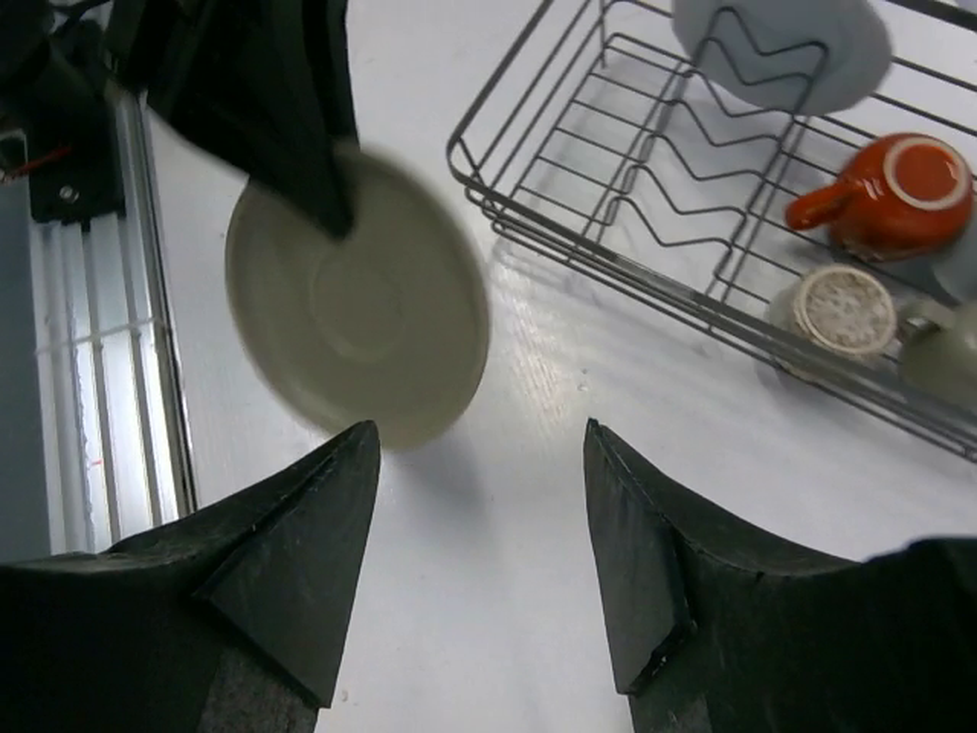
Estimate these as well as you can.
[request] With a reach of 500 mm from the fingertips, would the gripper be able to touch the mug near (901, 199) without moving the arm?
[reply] yes
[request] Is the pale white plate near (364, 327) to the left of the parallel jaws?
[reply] yes
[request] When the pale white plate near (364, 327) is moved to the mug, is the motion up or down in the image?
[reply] up
